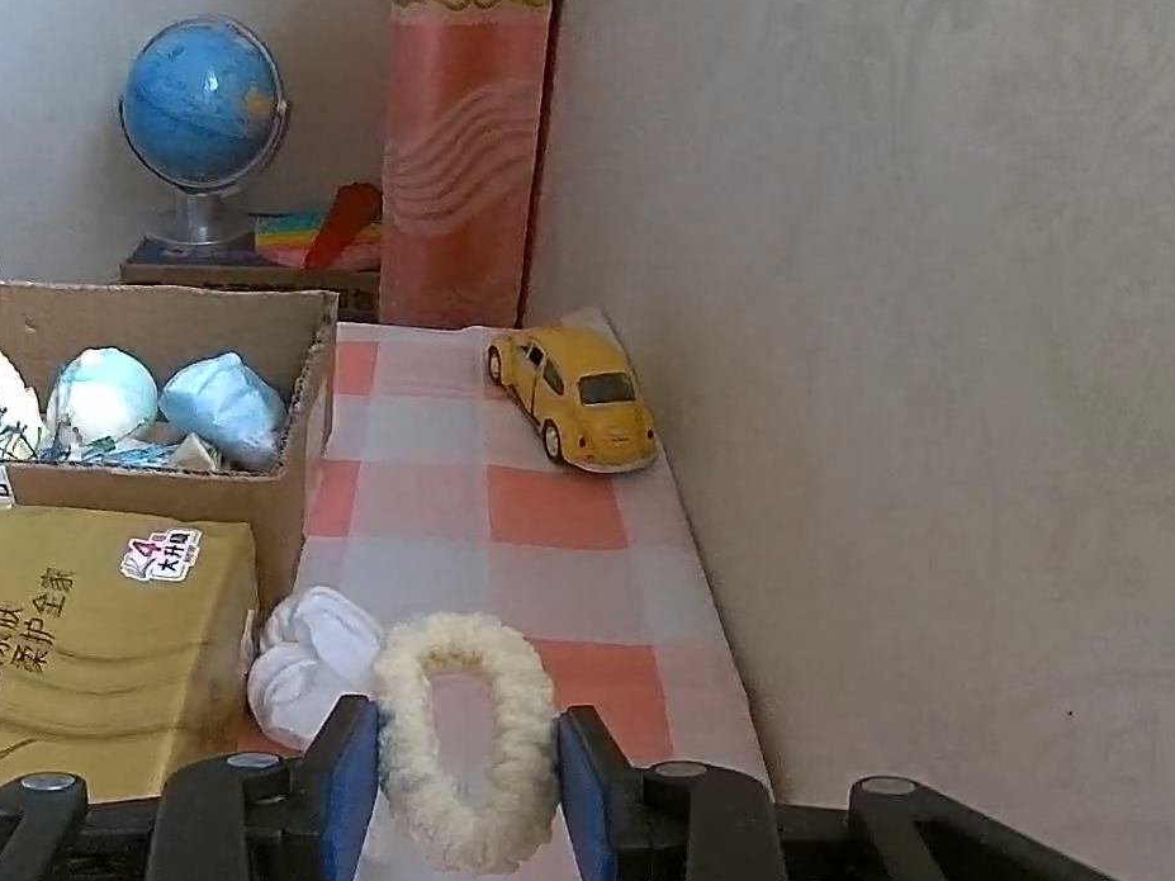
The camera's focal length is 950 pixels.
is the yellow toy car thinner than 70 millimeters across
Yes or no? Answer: yes
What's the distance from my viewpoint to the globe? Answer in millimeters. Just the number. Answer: 990
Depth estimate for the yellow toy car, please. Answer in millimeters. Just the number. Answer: 416
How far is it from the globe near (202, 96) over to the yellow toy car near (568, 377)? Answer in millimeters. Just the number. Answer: 794
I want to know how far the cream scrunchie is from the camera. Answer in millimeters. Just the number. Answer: 131
